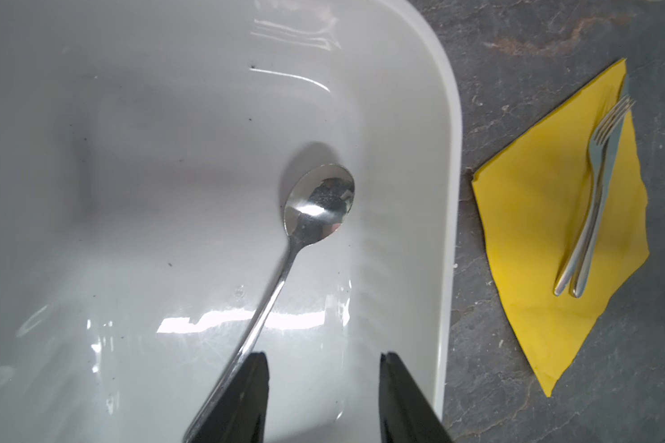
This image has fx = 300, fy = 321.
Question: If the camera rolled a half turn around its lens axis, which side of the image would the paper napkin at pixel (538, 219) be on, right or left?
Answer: left

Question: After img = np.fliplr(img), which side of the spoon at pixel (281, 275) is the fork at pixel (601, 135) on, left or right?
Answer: left

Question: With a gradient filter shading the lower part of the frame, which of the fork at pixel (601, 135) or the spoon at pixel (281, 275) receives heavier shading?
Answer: the spoon

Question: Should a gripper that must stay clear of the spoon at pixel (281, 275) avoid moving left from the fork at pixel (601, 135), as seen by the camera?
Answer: yes

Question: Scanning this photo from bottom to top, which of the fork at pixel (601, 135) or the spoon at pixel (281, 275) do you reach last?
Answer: the fork

